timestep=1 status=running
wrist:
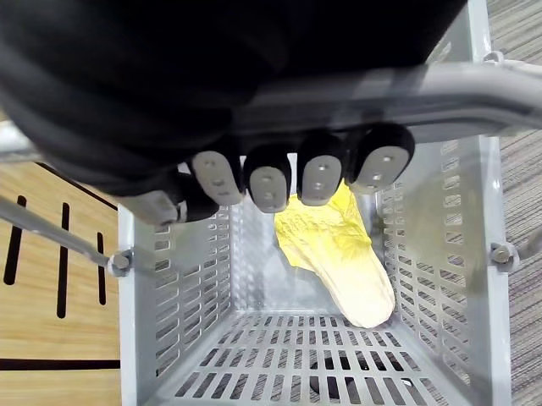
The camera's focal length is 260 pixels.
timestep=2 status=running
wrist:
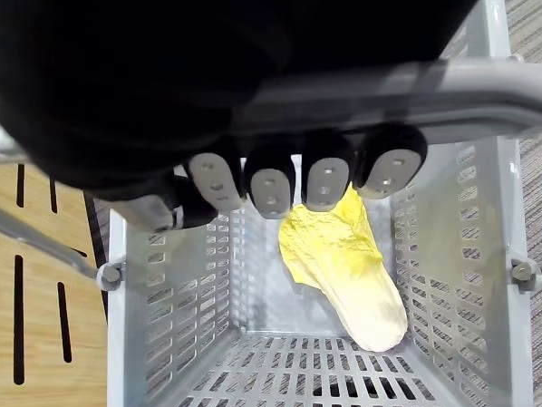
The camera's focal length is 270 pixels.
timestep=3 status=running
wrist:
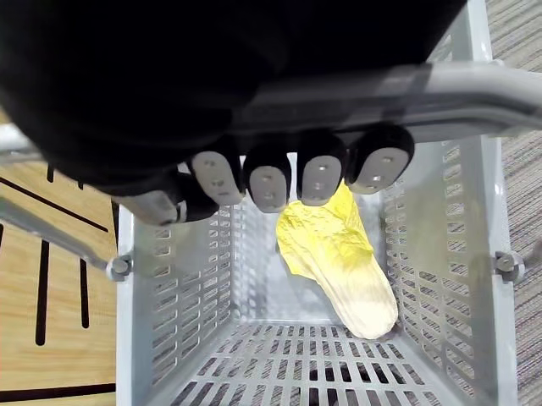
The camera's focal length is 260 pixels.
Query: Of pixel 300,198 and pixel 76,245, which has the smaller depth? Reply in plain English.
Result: Pixel 300,198 sits closer.
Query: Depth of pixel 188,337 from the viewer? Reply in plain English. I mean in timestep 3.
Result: Pixel 188,337 sits about 9.3 inches away.
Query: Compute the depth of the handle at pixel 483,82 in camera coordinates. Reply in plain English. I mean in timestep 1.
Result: About 2.3 inches from the camera.
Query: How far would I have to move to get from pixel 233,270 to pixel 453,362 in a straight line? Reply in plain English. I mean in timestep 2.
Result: Around 9.5 inches, point to point.
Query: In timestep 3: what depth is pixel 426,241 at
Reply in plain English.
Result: Around 7.8 inches.
